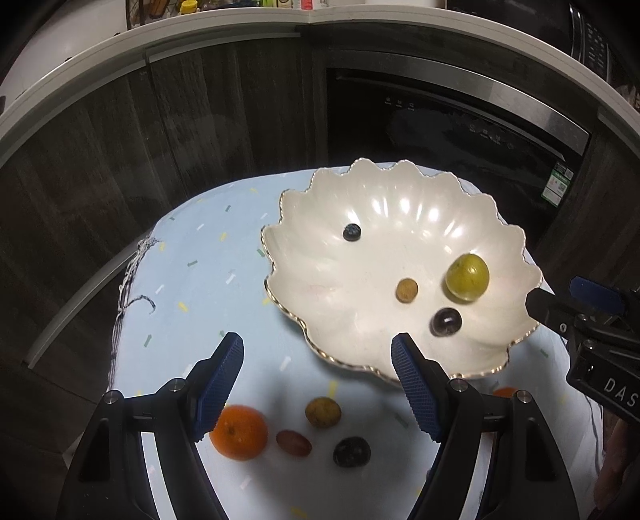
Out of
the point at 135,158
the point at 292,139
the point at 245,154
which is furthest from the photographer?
the point at 292,139

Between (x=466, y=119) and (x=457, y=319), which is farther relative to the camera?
(x=466, y=119)

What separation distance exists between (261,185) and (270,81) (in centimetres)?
28.2

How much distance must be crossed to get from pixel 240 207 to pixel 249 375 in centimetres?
25.3

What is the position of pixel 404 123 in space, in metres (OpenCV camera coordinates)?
(0.190, -0.323, 0.440)

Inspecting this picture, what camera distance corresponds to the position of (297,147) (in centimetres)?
60.8

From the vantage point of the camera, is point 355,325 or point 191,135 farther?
point 191,135

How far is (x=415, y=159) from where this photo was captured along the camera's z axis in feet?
1.599

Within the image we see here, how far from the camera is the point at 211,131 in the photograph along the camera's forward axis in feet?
1.319

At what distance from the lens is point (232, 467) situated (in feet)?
0.475

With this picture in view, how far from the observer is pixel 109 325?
40.5cm

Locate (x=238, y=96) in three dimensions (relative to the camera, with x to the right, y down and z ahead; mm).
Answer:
(-162, -362, 394)

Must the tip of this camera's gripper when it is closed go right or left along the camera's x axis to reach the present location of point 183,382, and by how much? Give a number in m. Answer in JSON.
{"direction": "left", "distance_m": 0.044}

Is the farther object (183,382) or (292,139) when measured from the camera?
(292,139)

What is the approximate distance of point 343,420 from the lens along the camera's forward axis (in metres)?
0.173

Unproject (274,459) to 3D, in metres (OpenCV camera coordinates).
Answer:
(-0.034, 0.150, 0.152)

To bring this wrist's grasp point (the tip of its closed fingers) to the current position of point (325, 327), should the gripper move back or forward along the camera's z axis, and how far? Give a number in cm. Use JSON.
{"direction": "forward", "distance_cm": 6.8}

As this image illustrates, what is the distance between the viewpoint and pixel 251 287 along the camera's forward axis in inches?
10.24

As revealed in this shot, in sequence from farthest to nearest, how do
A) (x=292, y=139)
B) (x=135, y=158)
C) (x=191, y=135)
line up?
(x=292, y=139)
(x=191, y=135)
(x=135, y=158)

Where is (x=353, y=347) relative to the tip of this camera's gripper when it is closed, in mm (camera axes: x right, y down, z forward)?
(31, 27, 63)

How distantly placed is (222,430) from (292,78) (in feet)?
2.157

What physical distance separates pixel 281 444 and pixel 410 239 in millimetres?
265

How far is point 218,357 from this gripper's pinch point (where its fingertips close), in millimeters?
60

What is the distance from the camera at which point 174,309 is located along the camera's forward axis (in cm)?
24.1

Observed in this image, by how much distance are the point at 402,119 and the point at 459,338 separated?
46.3cm

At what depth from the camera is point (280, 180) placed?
1.301ft

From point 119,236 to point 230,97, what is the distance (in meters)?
0.353
